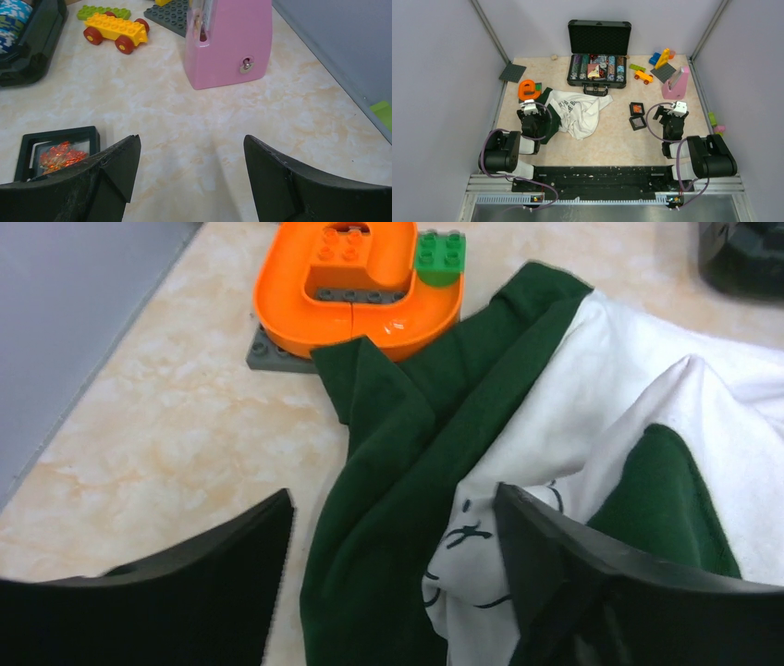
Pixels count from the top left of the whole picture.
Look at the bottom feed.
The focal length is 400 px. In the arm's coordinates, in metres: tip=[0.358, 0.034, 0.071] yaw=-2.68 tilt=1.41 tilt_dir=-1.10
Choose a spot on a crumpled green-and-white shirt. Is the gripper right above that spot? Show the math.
Crumpled green-and-white shirt: at (592, 389)
Going straight down, the gripper lands at: (401, 526)
Offset right in the image: about 0.092 m
Offset up in the image: about 0.061 m
Image right, in the arm's axes = (cos(yaw), sin(yaw)) = (cos(-2.68), sin(-2.68)) = (-0.895, -0.445)
Image up, in the arm's axes = (-sin(yaw), cos(yaw)) = (0.445, -0.895)
Move = offset right * image right + offset up * image up = 0.092 * (-0.895, -0.445) + 0.061 * (0.445, -0.895) = (-0.055, -0.096) m
New position = tip + move = (0.358, 0.034) + (-0.055, -0.096) = (0.303, -0.062) m
Distance to move = sqrt((-0.055)^2 + (-0.096)^2) = 0.111 m
Lined up (within 0.02 m)? 0.111 >= 0.02, so no
